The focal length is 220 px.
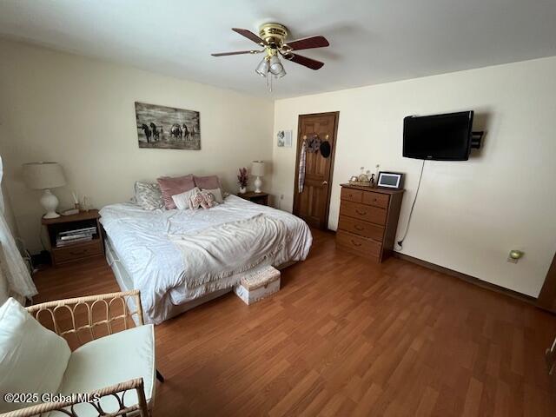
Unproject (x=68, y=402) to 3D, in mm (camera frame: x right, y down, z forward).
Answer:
(-660, 611, 707)

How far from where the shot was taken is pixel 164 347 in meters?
1.61

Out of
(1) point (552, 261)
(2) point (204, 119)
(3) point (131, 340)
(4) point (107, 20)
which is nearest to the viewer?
(3) point (131, 340)

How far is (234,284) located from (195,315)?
41 centimetres

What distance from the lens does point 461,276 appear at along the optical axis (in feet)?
8.75

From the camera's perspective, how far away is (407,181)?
2.96 m

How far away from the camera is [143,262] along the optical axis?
1.67m

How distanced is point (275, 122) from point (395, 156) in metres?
2.48

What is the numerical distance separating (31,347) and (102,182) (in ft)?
8.39

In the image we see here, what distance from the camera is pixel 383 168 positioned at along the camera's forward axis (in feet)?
10.3

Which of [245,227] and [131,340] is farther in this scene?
[245,227]

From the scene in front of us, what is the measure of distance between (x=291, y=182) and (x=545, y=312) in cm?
360

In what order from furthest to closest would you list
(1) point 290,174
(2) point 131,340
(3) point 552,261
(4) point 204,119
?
(1) point 290,174 → (4) point 204,119 → (3) point 552,261 → (2) point 131,340

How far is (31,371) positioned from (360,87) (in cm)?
395

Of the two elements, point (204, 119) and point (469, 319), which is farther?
point (204, 119)

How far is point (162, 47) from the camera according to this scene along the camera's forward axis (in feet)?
7.14

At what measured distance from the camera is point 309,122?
12.9 ft

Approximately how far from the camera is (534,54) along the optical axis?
6.40 ft

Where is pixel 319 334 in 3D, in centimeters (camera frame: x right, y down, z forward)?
(33, 100, 178)

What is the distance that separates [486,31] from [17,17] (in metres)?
3.56

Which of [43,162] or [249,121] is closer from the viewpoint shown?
[43,162]

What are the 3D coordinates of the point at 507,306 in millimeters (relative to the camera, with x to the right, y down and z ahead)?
(2282, 971, 2232)

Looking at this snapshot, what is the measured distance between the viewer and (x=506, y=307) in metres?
2.22
